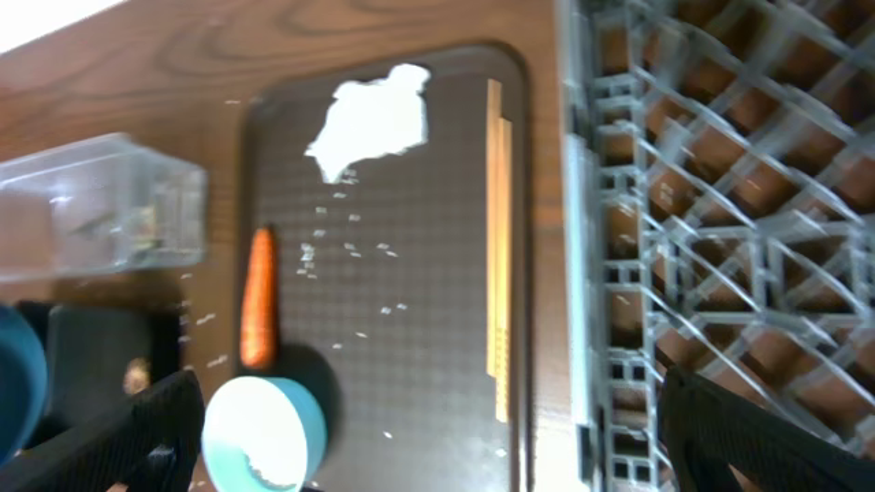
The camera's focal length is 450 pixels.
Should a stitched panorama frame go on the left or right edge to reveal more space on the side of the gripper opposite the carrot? right
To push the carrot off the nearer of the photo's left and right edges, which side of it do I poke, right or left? right
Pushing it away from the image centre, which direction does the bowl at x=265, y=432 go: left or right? left
